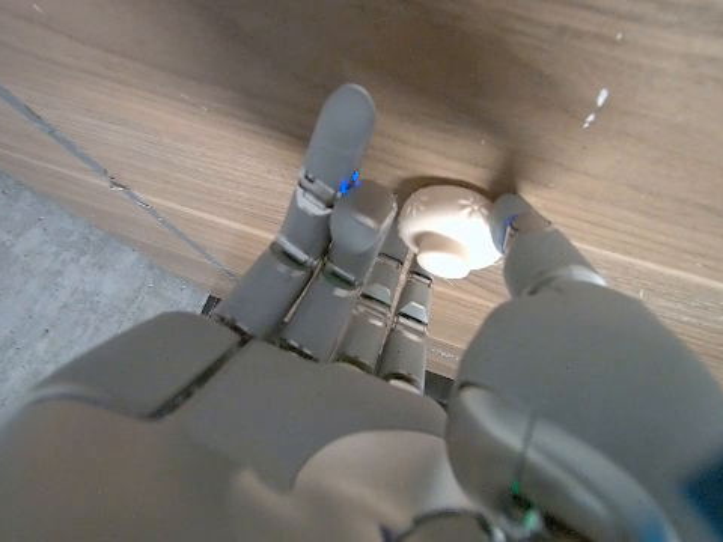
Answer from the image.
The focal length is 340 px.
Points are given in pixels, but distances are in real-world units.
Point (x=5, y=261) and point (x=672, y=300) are 65.0 centimetres apart.
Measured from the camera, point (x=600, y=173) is 9.7 centimetres away.
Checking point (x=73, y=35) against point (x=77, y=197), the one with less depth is point (x=73, y=35).
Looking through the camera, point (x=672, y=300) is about 13.3 centimetres away.
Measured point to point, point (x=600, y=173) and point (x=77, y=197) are 39.7 centimetres apart.
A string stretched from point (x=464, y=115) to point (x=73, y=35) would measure 14.5 centimetres.
